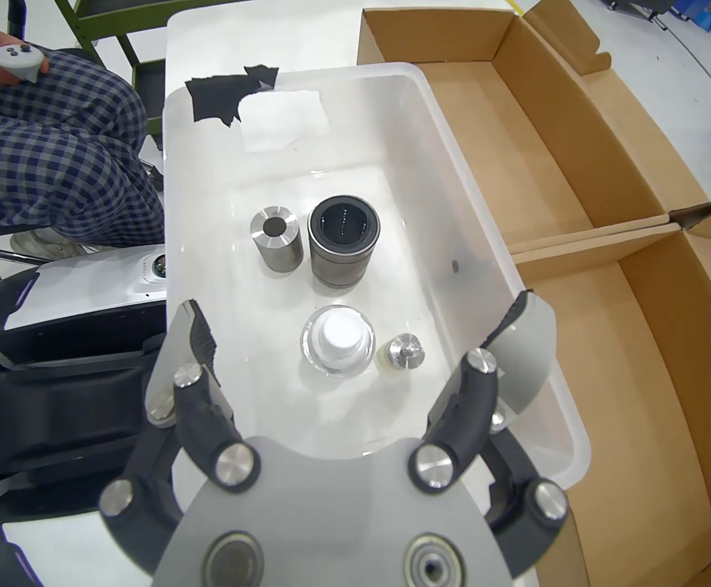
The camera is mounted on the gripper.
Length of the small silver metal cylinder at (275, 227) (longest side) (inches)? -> My estimate is 2.3 inches.
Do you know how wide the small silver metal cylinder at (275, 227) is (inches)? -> The small silver metal cylinder at (275, 227): about 1.3 inches.
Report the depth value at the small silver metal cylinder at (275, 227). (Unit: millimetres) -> 215 millimetres, roughly.
